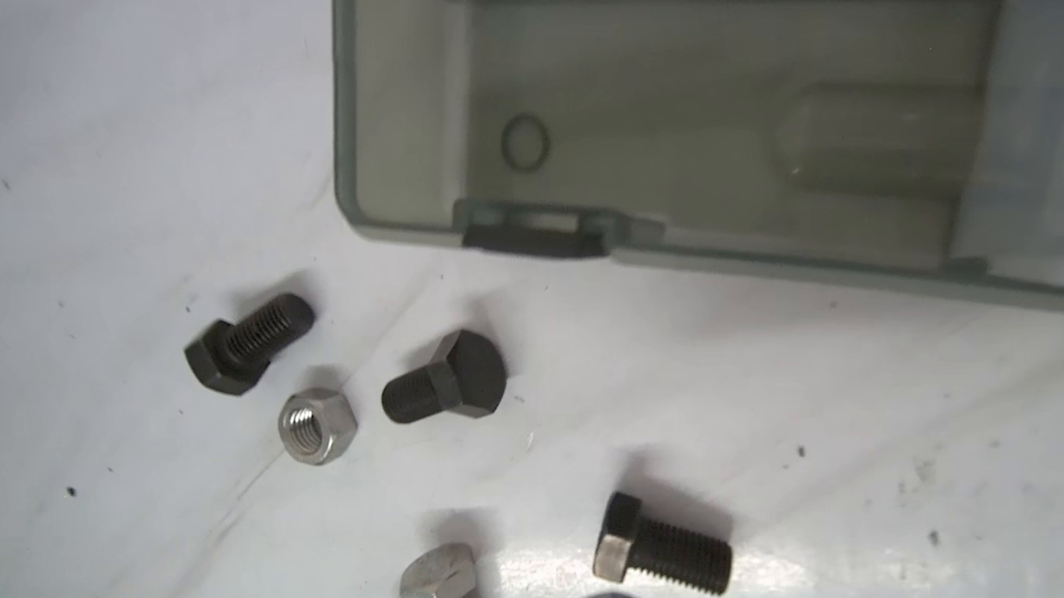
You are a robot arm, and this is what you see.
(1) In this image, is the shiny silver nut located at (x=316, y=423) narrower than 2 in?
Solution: yes
